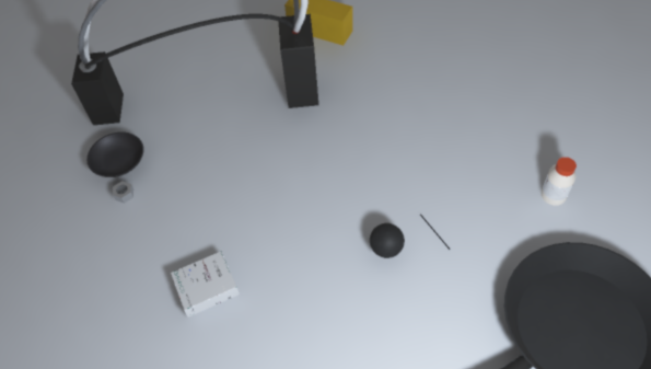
* **less depth (the box near (205,284) vs the bowl near (115,154)):** The box
* **the bottle near (559,181) depth value:** 1042 millimetres
* **depth excess of pixel (111,27) over pixel (644,287):** 436 millimetres
* **estimated depth of pixel (382,113):** 1228 millimetres
* **nearer of pixel (516,293) and the block near (326,18):** Pixel (516,293)
* **pixel (71,210) depth value:** 1133 millimetres
* **pixel (576,148) vs pixel (585,321) closest:** Pixel (585,321)
